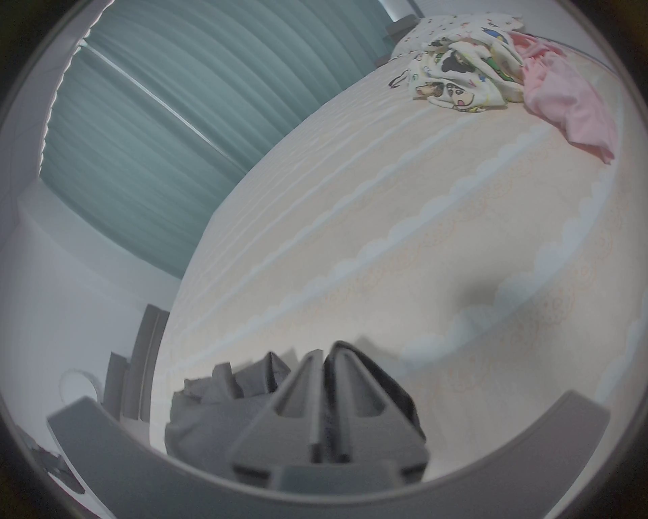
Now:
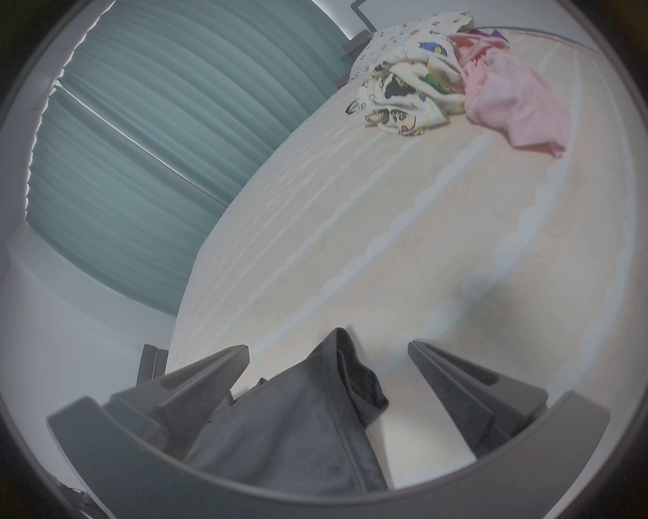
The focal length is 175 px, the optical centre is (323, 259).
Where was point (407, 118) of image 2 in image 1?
[464, 93]
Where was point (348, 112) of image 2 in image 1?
[392, 85]
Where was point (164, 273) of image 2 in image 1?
[175, 234]
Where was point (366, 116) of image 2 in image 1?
[417, 86]
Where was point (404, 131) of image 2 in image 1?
[459, 106]
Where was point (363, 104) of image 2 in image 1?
[416, 75]
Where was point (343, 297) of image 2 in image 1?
[390, 261]
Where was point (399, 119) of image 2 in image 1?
[456, 93]
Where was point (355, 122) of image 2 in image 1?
[401, 94]
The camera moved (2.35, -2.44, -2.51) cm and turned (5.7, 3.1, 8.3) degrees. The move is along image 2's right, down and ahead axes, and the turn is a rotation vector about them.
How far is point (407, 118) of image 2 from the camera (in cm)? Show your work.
Match in image 1: (464, 93)
Lens distortion: too large to triangulate
Depth ≈ 17.0 cm
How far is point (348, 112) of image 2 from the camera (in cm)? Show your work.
Match in image 1: (392, 85)
Lens distortion: too large to triangulate
Depth ≈ 38.4 cm
